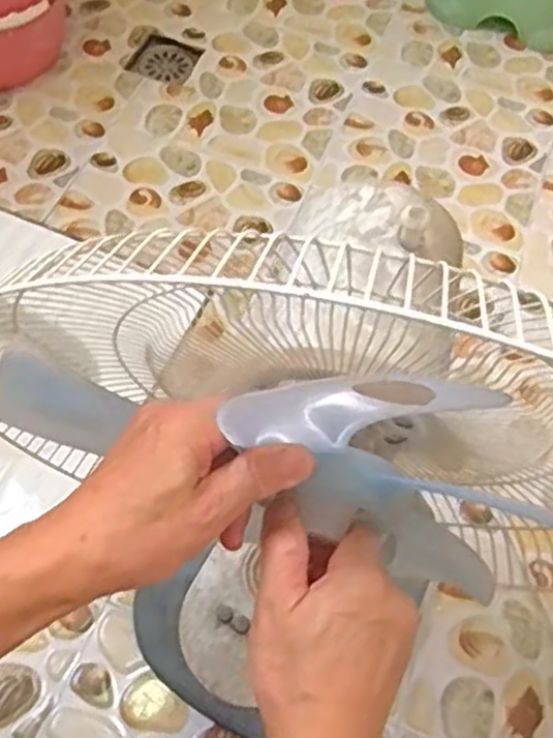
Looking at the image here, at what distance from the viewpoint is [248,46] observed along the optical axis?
3.847ft

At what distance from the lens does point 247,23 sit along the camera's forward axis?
119.8cm

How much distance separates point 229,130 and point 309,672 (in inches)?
34.42

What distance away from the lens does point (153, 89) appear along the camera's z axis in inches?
44.40

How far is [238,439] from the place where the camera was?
1.193 feet

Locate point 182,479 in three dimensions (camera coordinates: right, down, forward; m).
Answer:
(-0.043, 0.050, 0.349)

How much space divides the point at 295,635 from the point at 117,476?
112 mm

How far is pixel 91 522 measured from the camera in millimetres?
341

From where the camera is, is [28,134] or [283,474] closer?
[283,474]

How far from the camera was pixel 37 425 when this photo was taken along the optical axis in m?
0.41

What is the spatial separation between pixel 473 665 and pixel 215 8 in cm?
101.5

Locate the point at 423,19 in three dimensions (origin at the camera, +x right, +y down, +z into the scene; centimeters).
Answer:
(24.0, -57.2, 124.1)

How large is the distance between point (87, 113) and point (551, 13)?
732 mm

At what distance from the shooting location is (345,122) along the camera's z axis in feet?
3.65

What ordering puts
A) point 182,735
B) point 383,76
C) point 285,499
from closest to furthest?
1. point 285,499
2. point 182,735
3. point 383,76

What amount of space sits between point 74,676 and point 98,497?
0.45 meters

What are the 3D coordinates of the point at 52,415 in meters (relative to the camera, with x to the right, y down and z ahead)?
(-0.120, 0.025, 0.410)

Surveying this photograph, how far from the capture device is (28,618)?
327mm

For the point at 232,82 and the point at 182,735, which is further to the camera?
the point at 232,82

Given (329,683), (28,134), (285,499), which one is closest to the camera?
(329,683)

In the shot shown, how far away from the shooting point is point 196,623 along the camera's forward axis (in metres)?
0.72

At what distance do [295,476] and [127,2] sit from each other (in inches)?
42.38
